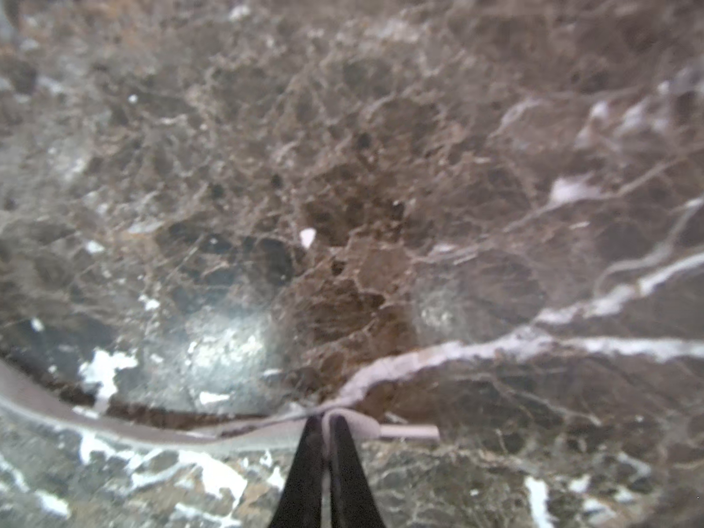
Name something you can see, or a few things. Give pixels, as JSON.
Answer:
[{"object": "lace", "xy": [18, 393]}]

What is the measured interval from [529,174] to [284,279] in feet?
0.22

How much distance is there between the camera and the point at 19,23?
6.3cm

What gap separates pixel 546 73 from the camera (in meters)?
0.07

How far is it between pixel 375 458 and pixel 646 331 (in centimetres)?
8.8

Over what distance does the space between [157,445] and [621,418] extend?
0.506ft

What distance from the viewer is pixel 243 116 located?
0.07m

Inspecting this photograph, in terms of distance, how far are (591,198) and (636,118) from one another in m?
0.02

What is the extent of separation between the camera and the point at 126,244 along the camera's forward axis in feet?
0.26

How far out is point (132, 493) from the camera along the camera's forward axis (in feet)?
0.35

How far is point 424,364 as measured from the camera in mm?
93

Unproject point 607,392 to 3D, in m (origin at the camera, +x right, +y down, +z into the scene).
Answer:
(0.077, 0.037, 0.097)

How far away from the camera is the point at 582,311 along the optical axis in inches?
3.51

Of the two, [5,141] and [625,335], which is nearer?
[5,141]

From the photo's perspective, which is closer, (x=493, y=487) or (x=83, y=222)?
(x=83, y=222)

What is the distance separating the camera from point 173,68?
0.07 meters

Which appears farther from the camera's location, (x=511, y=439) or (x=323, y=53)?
(x=511, y=439)

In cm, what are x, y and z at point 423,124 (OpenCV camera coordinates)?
(1.7, -3.2, 7.4)
